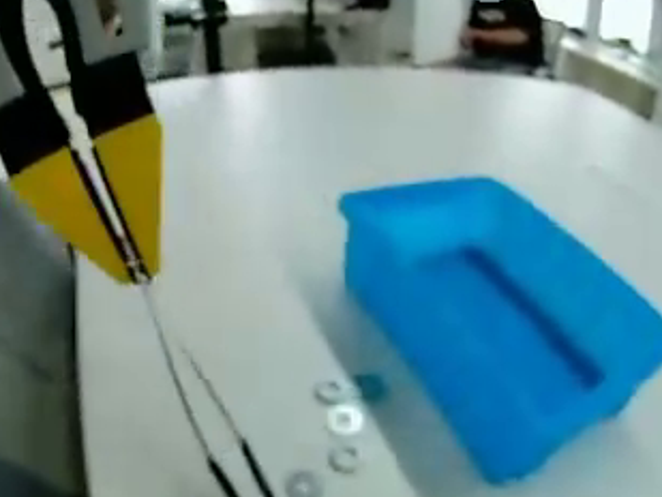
### What is the distance between the camera and the tweezers @ x=245, y=448? Tell me briefly.
The tweezers @ x=245, y=448 sits about 0.174 meters away.

### Give the depth of the surface at x=213, y=412 relative to the camera. Tell me briefly.
0.190 meters.

### Tell me if the surface at x=283, y=399 is nearer to the camera than 0.09 meters. True or false?
false

